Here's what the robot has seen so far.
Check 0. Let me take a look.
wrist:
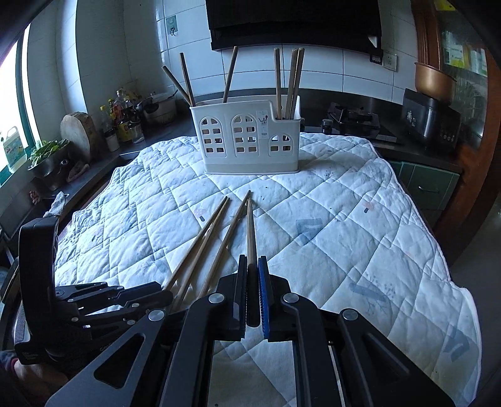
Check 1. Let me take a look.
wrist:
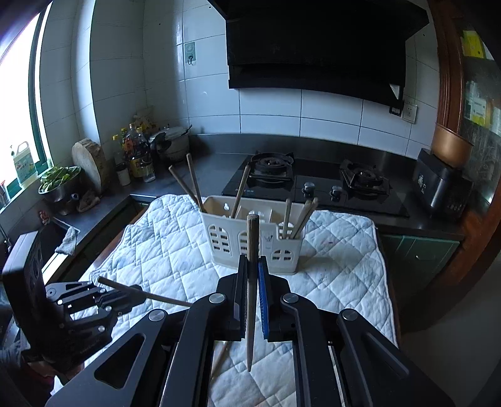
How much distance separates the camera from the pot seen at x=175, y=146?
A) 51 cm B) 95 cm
B)
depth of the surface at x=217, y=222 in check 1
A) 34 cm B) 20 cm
A)
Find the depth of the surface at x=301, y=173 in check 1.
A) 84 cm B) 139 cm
A)
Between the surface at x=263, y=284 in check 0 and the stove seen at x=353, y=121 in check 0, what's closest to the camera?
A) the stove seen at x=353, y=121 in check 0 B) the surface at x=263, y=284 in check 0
B)
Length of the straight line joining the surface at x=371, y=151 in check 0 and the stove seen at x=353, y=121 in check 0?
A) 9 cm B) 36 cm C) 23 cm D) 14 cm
B)
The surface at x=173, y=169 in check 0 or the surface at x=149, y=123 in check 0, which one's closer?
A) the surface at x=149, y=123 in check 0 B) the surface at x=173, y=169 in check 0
B)
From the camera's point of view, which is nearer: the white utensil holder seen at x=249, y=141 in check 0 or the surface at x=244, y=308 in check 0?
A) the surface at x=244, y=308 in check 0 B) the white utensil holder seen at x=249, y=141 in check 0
A)
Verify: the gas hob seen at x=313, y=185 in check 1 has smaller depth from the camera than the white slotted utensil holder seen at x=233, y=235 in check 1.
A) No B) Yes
A)
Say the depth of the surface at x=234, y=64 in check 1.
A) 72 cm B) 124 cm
A)
